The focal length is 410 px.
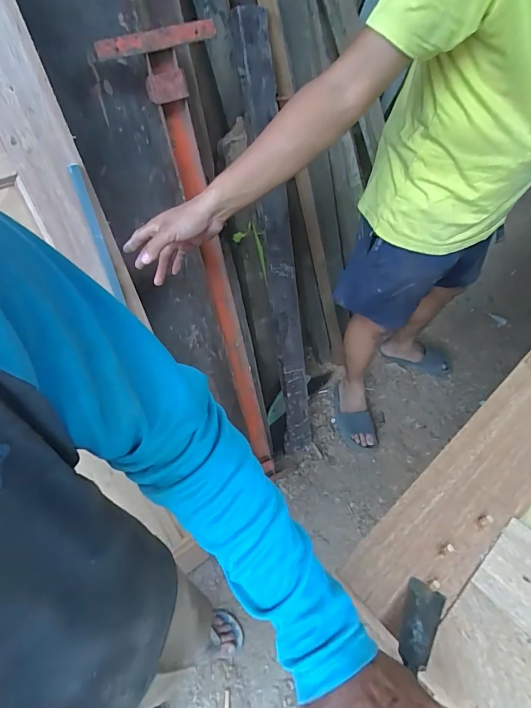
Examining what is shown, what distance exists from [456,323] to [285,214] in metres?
1.001

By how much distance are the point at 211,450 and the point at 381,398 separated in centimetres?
134.6

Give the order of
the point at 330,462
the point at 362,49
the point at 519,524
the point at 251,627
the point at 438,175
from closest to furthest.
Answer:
the point at 519,524, the point at 362,49, the point at 438,175, the point at 251,627, the point at 330,462

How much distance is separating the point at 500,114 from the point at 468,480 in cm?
61.5

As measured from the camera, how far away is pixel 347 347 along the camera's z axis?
135.7 centimetres

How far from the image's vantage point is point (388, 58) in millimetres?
603

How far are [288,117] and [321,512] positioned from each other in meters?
1.124

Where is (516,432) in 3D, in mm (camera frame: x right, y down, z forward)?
(324, 100, 550)

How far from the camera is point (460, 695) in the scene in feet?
1.264

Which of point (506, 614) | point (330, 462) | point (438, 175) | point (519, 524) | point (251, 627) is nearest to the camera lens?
point (506, 614)

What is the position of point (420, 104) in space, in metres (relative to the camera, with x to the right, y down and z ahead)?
(0.290, -0.470, 0.758)

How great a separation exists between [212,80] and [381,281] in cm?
59.3

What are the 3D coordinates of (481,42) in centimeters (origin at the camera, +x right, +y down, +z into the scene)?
(32.3, -46.8, 60.3)

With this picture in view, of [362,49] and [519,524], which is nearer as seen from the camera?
[519,524]

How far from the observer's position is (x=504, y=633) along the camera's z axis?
1.358ft

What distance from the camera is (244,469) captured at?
35.4 cm

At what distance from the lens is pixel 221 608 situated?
1.163 m

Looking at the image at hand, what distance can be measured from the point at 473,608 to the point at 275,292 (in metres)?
0.864

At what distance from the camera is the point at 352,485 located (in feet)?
4.536

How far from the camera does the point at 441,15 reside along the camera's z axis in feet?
1.874

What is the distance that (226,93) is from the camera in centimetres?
108.3

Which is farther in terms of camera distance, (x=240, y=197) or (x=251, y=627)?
(x=251, y=627)

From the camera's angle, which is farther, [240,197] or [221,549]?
[240,197]
